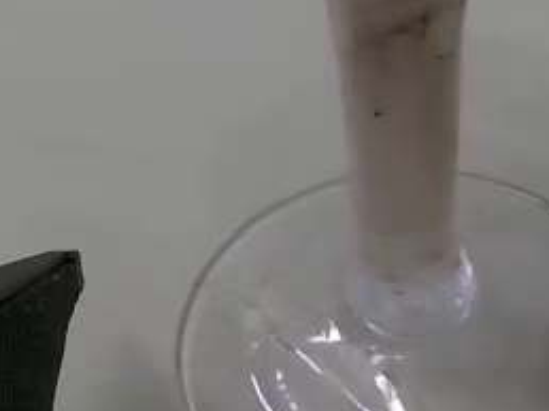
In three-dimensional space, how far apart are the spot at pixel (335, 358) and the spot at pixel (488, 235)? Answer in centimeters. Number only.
3.3
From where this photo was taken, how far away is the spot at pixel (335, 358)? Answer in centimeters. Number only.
12.0
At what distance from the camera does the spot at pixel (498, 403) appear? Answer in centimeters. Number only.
11.2
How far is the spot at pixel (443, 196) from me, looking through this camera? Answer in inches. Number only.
3.8
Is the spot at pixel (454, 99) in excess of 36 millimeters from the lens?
Yes.
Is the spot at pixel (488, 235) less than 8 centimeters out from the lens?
No.
